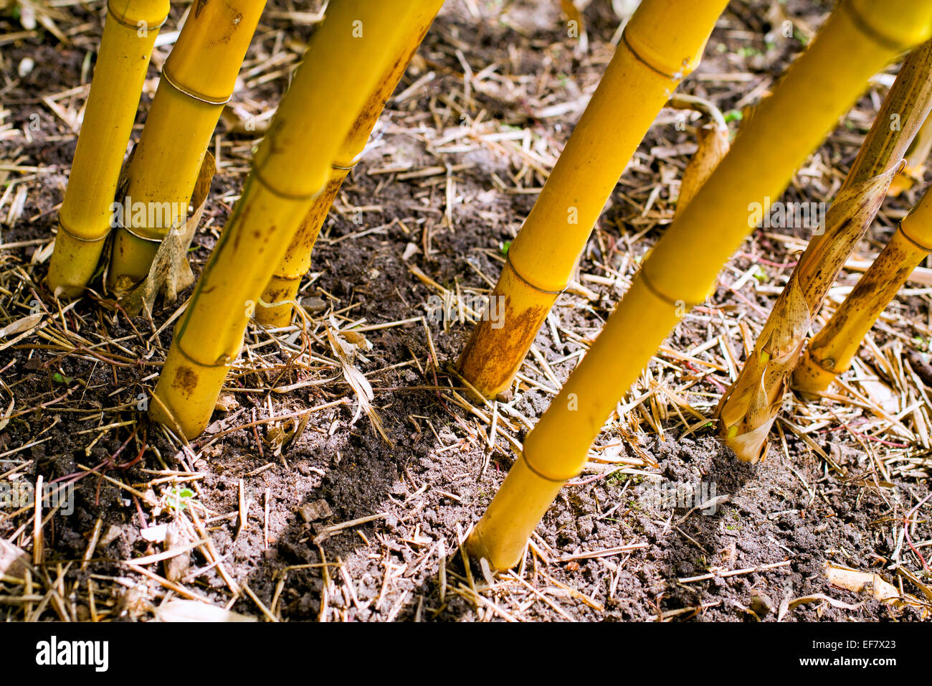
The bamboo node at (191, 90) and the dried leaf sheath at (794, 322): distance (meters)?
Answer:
0.394 metres
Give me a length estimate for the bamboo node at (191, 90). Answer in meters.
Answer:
0.040 metres
